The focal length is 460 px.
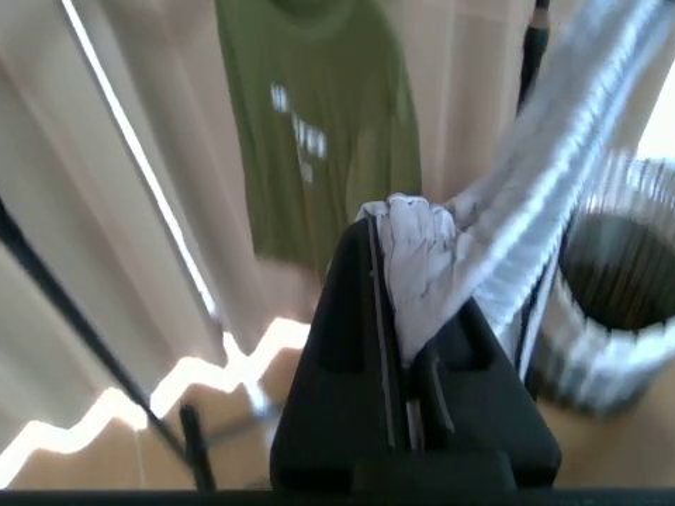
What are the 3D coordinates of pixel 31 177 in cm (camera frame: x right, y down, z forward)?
(-46.0, -11.3, 70.3)

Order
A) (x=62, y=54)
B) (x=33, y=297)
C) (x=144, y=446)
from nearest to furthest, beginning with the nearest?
(x=62, y=54) < (x=33, y=297) < (x=144, y=446)

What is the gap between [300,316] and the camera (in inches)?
47.13

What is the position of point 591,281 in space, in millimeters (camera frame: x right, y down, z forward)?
(624, 71, 1112)

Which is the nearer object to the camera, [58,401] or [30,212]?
[30,212]

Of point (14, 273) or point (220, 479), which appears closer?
point (14, 273)

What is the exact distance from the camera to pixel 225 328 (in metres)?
1.090

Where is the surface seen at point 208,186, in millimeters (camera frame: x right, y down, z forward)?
(-233, -122, 841)

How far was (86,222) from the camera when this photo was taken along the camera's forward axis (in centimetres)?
78.3

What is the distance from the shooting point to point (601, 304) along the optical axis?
1.130 m

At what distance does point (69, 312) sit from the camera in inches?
23.80

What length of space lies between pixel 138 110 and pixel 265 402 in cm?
73.7

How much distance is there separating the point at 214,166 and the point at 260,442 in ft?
2.108

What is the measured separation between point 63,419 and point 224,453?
1.239 feet

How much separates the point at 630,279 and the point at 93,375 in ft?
4.051

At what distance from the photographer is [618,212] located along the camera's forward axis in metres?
1.008

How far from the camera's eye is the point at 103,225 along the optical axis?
2.623ft

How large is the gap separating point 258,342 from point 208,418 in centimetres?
21.2

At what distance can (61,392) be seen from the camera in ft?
3.344

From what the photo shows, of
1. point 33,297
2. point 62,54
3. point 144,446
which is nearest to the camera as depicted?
point 62,54

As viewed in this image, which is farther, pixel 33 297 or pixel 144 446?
pixel 144 446

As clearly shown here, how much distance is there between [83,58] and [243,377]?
0.809m

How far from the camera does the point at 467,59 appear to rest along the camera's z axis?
2.888 ft
